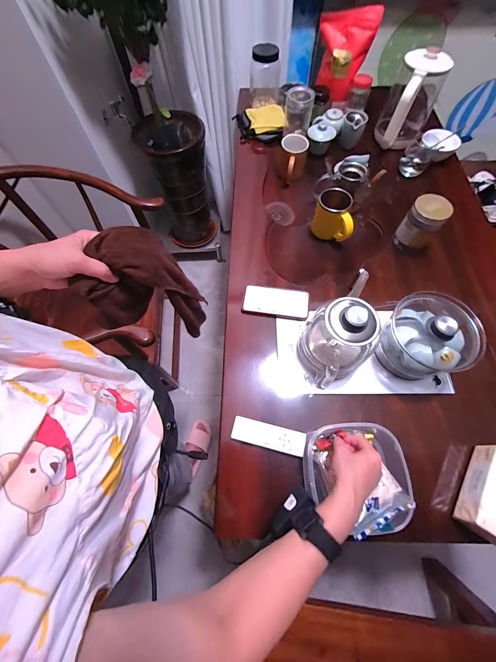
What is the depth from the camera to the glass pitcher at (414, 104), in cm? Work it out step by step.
Edges: (434, 47), (385, 149)
Physical size across the line of sight ≈ 34.4 cm
Size in pixels = √((434 − 385)² + (149 − 47)²) = 113 px
Focal length ≈ 260 px
Depth = focal length × physical size ÷ size in pixels = 260 × 34.4 ÷ 113 = 79.2 cm
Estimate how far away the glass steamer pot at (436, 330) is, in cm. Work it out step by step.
Edges: (376, 347), (486, 347)
Physical size across the line of sight ≈ 22.1 cm
Size in pixels = 486 − 376 = 110 px
Depth = focal length × physical size ÷ size in pixels = 260 × 22.1 ÷ 110 = 52.2 cm
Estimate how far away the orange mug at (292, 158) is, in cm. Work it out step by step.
Edges: (296, 133), (286, 183)
Physical size across the line of sight ≈ 16.4 cm
Size in pixels = √((296 − 286)² + (183 − 133)²) = 51 px
Depth = focal length × physical size ÷ size in pixels = 260 × 16.4 ÷ 51 = 83.6 cm
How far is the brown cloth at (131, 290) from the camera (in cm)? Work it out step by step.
Edges: (69, 285), (194, 285)
Physical size across the line of sight ≈ 21.1 cm
Size in pixels = 194 − 69 = 125 px
Depth = focal length × physical size ÷ size in pixels = 260 × 21.1 ÷ 125 = 43.9 cm
